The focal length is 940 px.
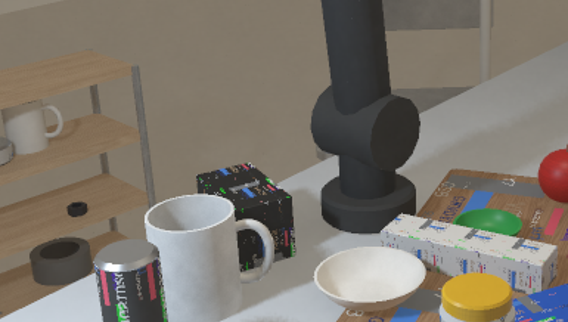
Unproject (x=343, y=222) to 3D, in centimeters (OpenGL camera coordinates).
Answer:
(6.9, -7.2, -110.3)

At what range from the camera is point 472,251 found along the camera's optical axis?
0.96 meters

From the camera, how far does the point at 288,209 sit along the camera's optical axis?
104.6 cm

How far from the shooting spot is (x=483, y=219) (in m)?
1.08

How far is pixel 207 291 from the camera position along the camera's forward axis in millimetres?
940

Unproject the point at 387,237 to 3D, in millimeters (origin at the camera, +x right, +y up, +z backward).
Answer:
(113, -83, -1023)

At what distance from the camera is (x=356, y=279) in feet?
3.27

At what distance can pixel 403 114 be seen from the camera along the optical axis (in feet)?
3.53

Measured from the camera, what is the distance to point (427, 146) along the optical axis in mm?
1344

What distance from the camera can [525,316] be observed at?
877 mm

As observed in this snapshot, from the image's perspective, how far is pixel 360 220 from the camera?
1092 mm
